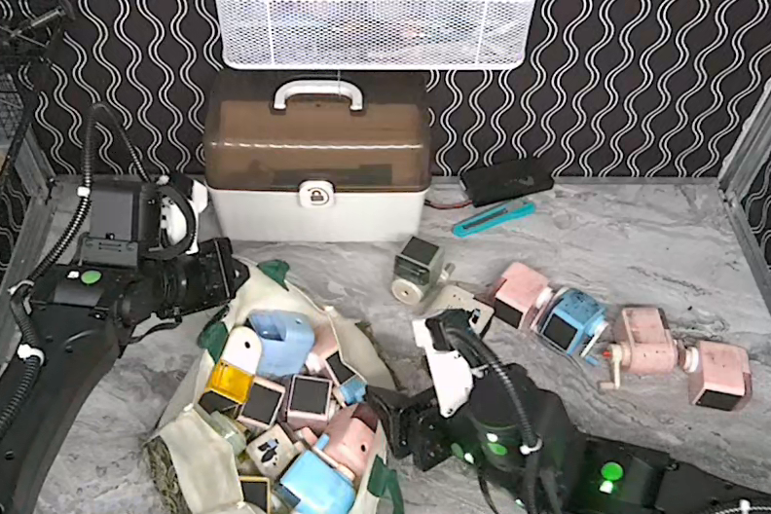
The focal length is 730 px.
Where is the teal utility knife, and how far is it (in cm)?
(485, 219), 116.1 cm
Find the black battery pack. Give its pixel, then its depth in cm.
(496, 183), 120.1 cm
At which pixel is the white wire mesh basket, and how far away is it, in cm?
(405, 2), 61.2 cm
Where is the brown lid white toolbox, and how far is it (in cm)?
(287, 158), 109.4 cm
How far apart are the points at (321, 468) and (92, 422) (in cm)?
33.9
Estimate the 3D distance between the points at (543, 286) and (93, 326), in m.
0.673
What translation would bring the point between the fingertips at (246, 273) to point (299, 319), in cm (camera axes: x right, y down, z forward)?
5.5, 6.0, 7.4
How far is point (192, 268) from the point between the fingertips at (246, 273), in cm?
11.7
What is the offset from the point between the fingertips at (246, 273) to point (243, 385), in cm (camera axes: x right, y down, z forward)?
-0.2, 12.9, -0.6
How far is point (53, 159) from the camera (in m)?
1.242
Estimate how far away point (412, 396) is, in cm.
66.4
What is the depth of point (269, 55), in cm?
92.0
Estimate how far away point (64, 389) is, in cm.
51.6
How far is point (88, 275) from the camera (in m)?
0.591
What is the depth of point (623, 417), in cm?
96.0
